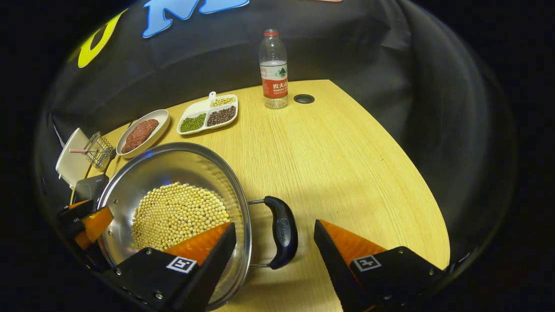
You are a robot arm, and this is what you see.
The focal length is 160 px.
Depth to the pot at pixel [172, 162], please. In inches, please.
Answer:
8.4 inches
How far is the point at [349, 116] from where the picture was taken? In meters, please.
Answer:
0.331 meters
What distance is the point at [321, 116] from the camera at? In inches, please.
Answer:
13.2 inches
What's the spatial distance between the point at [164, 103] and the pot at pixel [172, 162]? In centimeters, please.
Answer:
41.6 centimeters
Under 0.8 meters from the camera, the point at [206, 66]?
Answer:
yep
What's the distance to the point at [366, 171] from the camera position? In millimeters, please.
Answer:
226 millimeters
